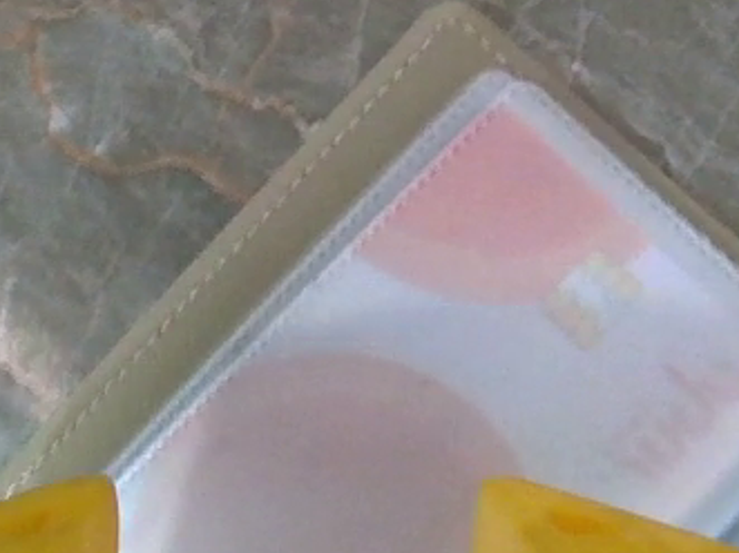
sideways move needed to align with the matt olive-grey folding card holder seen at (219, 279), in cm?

1.2 centimetres left.

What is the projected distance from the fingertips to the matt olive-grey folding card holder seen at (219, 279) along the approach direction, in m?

0.043 metres.

